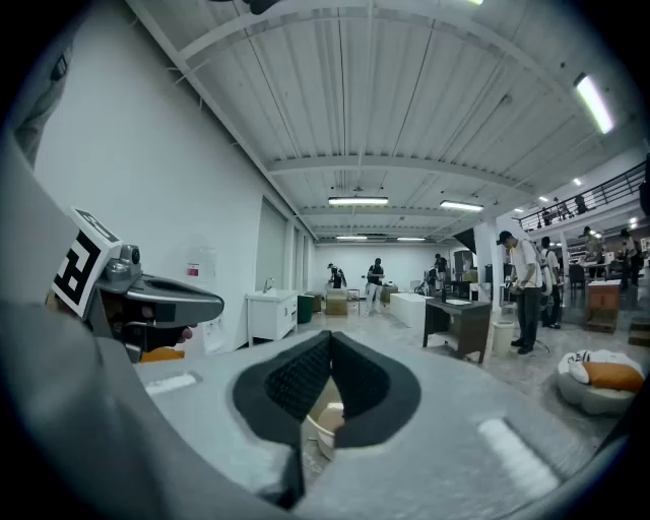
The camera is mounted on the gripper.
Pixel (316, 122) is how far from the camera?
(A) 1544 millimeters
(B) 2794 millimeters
A
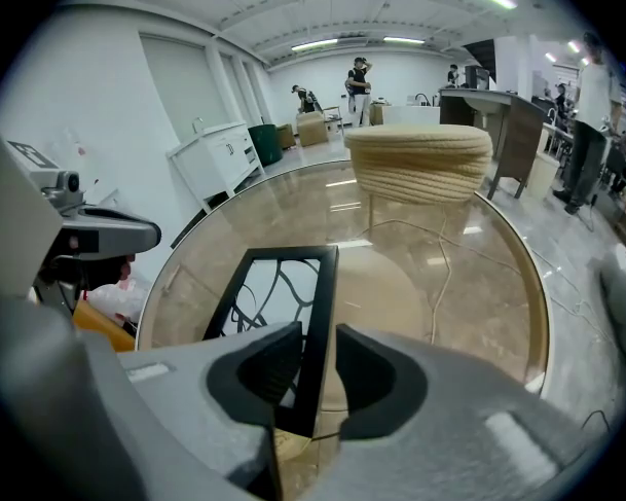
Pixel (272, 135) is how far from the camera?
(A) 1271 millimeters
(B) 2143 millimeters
B
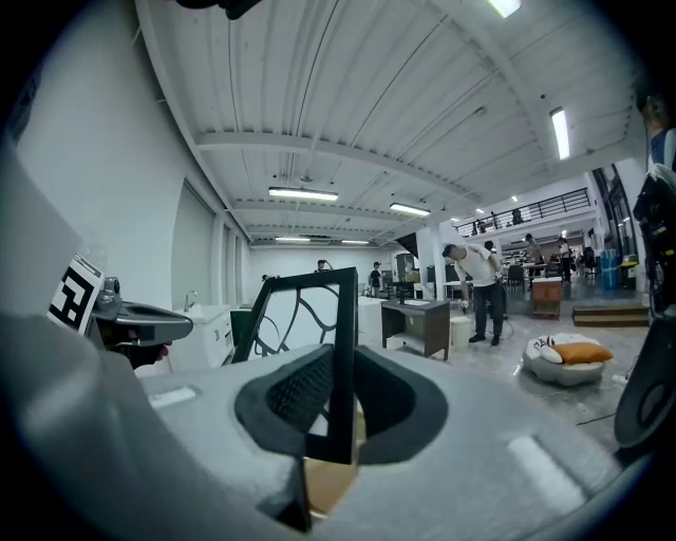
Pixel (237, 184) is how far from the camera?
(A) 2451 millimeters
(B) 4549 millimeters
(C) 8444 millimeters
A
